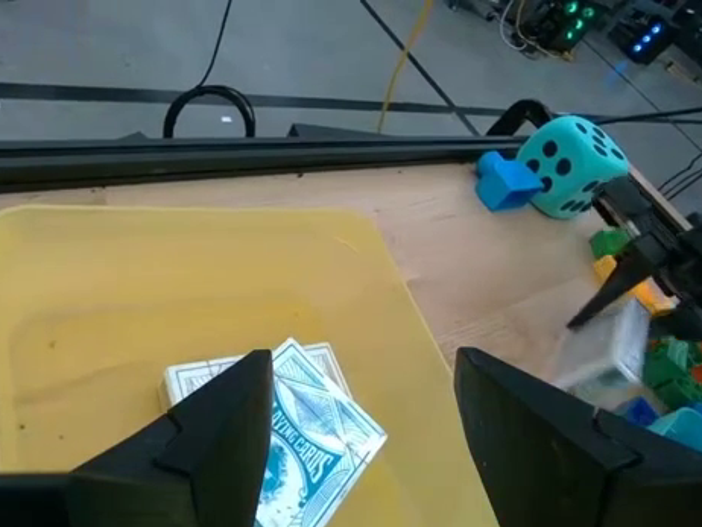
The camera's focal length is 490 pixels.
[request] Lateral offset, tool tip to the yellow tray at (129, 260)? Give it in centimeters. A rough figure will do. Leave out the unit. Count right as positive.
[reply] -10
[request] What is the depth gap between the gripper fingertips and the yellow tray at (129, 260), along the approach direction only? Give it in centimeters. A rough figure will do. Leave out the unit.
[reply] 12
